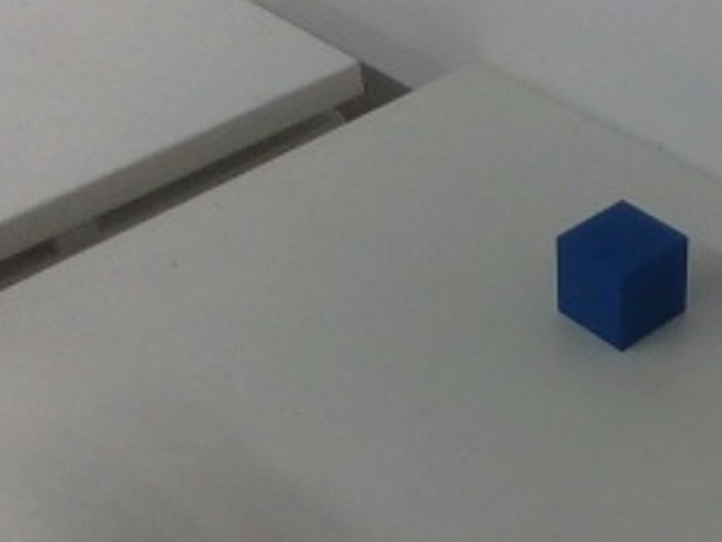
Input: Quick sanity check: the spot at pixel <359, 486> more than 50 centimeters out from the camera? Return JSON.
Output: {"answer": true}
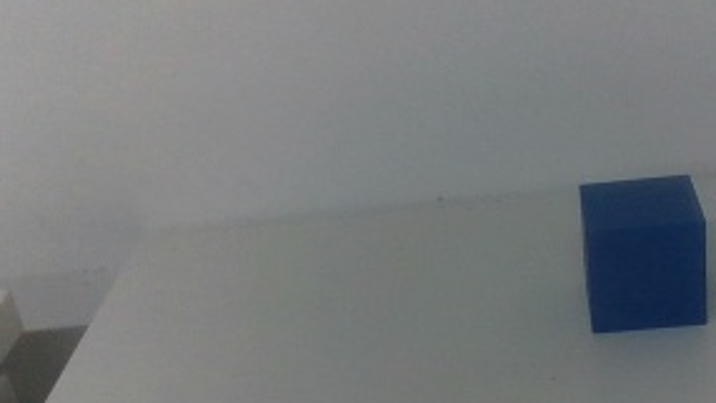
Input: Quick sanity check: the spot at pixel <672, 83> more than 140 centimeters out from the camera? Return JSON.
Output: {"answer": false}
